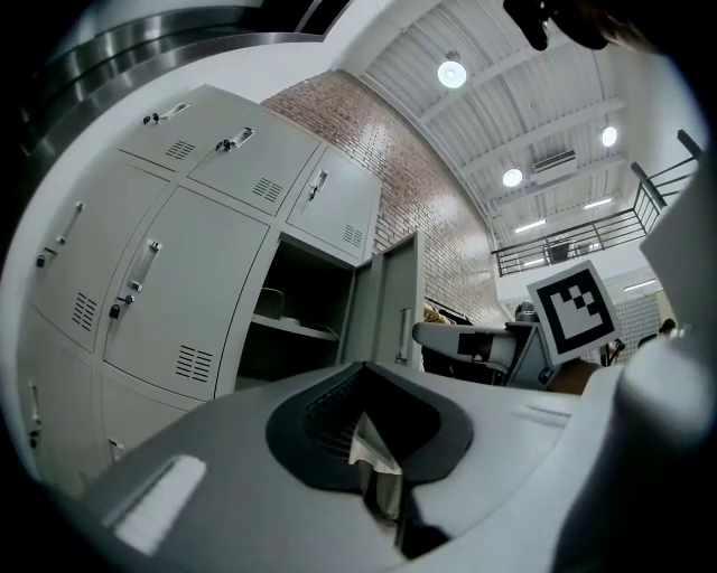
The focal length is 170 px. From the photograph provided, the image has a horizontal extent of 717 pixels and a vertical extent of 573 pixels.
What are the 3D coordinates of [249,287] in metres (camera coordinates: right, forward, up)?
(-0.239, 0.331, -0.007)

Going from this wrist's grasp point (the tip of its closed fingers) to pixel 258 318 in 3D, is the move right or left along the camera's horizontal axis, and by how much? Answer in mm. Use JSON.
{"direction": "left", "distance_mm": 230}

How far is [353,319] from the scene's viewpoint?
467 mm

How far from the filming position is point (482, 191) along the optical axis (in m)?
4.030

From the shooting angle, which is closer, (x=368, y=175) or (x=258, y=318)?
(x=258, y=318)

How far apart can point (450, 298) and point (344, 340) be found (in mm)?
1754

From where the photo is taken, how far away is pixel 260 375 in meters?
0.527

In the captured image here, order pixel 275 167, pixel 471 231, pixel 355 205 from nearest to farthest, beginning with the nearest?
pixel 275 167, pixel 355 205, pixel 471 231

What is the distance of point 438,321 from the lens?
0.848 m

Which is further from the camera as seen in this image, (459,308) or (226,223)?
(459,308)

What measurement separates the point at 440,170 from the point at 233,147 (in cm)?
372.6

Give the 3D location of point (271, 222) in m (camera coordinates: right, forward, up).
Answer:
(-0.221, 0.386, 0.157)

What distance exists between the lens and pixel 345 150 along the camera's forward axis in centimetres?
123.8

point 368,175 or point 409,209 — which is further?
point 409,209

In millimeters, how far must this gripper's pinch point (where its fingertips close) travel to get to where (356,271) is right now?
420

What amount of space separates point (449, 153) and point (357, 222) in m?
4.720

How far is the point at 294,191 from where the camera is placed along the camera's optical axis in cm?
43.9

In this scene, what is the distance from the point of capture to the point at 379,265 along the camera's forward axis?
1.328 ft

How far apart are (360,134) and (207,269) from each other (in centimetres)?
194.7

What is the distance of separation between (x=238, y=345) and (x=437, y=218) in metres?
2.392

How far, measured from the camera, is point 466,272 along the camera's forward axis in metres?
2.337

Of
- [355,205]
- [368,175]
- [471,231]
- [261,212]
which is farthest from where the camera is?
[471,231]

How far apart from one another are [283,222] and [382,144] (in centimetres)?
199.8

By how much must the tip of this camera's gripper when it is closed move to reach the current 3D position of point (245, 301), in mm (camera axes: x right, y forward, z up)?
(-249, 211, 16)

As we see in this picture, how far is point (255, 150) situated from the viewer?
1.242 feet

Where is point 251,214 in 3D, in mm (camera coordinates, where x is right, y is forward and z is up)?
(-264, 357, 172)

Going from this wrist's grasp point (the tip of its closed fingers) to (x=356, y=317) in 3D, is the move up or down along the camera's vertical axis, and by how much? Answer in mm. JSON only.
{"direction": "down", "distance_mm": 39}
